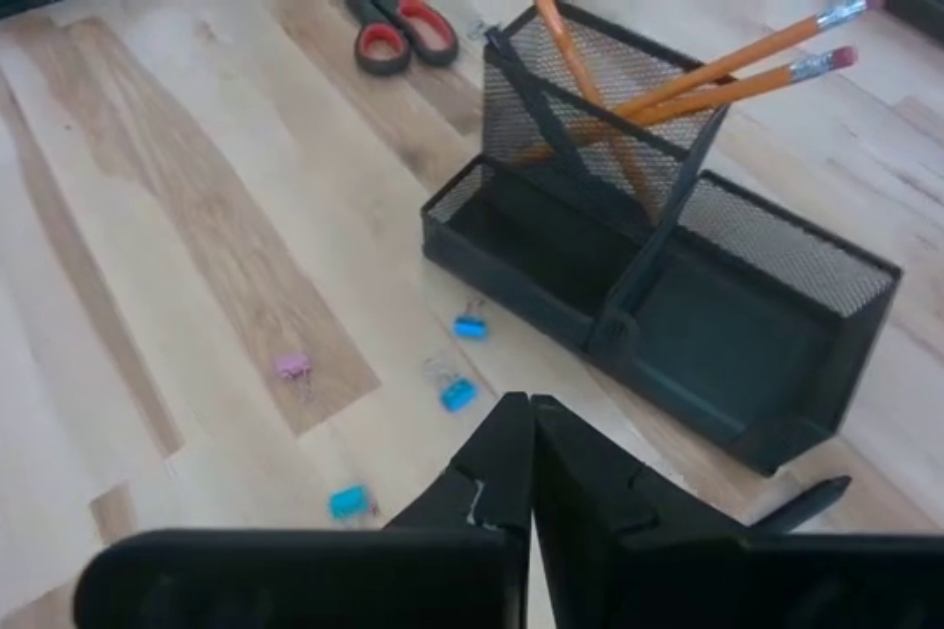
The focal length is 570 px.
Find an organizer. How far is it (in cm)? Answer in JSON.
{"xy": [721, 303], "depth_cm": 30.3}
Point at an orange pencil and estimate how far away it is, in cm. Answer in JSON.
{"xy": [588, 84], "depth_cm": 27.0}
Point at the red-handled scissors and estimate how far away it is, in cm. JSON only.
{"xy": [406, 28], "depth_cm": 40.1}
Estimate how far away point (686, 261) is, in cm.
31.6
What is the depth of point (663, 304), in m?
0.301
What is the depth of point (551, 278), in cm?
30.4
